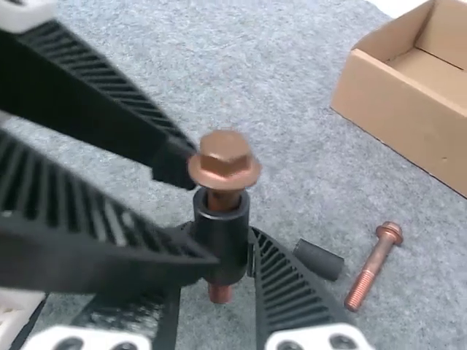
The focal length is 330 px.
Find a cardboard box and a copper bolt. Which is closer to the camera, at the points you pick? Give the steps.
Cardboard box: at (401, 89), depth: about 27.7 cm
Copper bolt: at (390, 231), depth: about 24.8 cm
Depths: 24.8 < 27.7
Answer: copper bolt
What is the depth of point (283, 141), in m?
0.311
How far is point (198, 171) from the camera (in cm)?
8.8
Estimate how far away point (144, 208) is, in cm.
25.7
